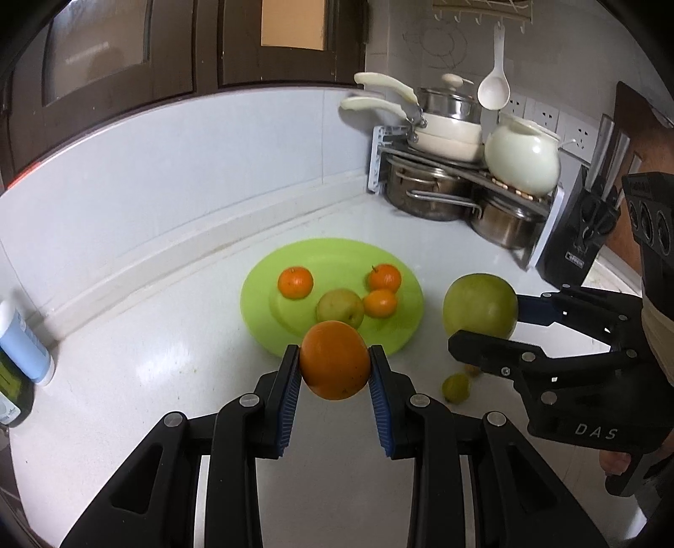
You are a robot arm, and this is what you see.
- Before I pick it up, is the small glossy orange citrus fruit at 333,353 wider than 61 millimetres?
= no
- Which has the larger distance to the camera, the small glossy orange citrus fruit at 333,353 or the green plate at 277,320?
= green plate
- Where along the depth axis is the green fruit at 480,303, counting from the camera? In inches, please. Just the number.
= 4.9
